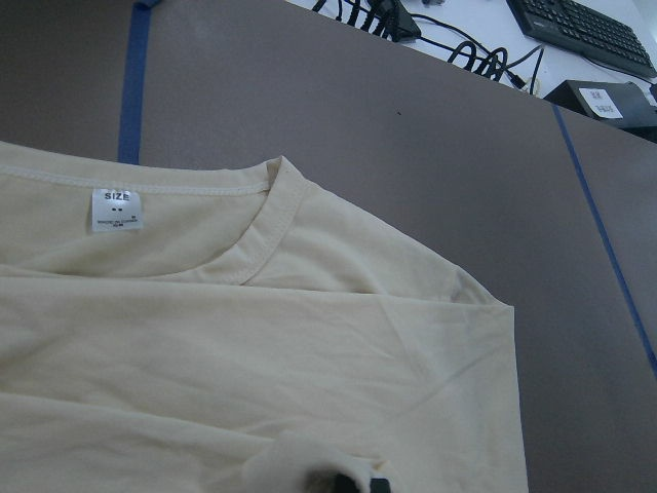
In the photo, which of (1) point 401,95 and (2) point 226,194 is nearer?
(2) point 226,194

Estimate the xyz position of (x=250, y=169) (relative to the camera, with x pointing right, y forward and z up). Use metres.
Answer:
(-0.044, 0.268, 0.045)

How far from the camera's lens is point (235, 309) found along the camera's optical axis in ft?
0.742

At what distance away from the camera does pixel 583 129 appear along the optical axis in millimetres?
504

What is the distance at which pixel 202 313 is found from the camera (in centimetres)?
21.8

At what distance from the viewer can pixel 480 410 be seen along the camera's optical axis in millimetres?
266

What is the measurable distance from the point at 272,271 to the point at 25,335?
0.364ft

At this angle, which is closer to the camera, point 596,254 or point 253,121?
point 253,121

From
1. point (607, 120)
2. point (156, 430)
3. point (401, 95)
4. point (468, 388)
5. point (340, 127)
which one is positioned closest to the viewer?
point (156, 430)

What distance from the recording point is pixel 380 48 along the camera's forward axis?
1.257 feet

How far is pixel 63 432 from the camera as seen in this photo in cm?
17.4

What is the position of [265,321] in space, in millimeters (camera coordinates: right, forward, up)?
(-31, 232, -35)

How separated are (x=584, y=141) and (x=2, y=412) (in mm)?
528

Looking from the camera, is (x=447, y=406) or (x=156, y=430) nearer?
(x=156, y=430)

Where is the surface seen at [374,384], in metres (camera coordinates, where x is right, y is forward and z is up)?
(0.023, 0.245, -0.069)

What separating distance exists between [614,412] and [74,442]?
33.5cm

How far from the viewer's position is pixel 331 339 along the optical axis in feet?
0.804

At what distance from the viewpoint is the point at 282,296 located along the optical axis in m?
0.242

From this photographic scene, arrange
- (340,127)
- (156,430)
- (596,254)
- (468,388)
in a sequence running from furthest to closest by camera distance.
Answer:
(596,254) > (340,127) > (468,388) > (156,430)

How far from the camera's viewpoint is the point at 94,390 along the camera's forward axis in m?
0.185

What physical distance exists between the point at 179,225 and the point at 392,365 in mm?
131

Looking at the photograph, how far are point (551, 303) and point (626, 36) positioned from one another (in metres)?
0.949

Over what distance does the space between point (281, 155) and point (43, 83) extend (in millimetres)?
124
